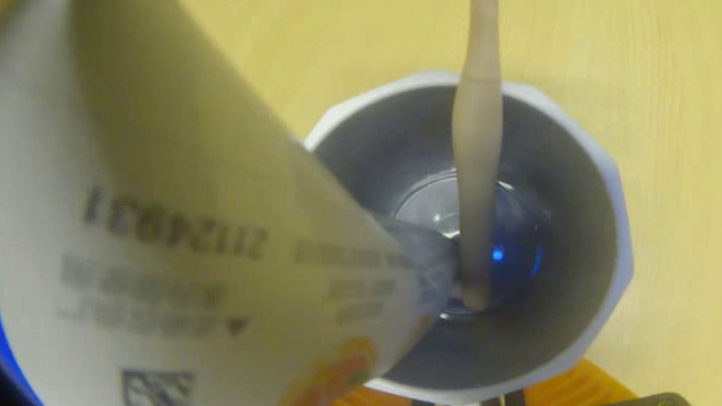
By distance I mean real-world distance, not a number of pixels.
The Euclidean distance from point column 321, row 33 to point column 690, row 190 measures 11.7 inches.
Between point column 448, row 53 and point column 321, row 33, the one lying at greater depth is point column 321, row 33.
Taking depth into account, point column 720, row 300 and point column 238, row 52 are 16.7 inches apart.
